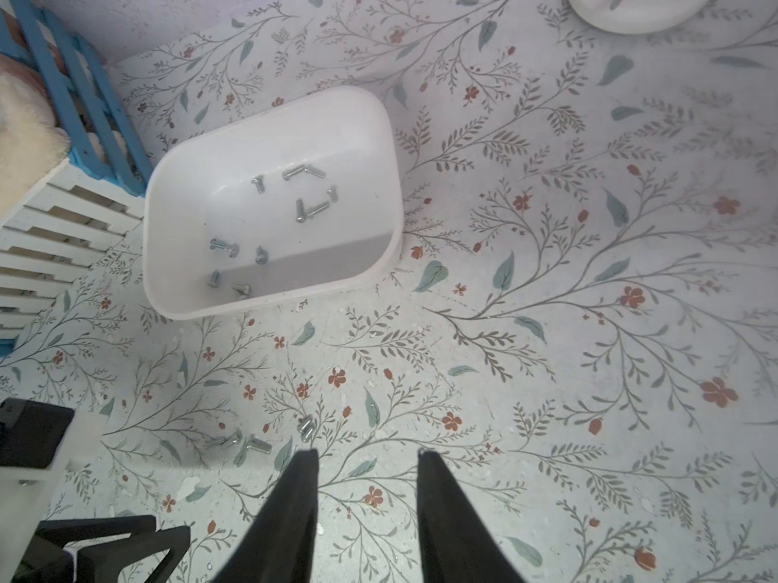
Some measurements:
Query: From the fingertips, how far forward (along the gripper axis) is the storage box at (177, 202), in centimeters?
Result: 28.0cm.
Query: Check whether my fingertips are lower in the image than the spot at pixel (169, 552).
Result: Nope.
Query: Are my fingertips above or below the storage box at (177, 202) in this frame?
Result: Below.
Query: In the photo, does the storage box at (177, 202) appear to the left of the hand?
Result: Yep.
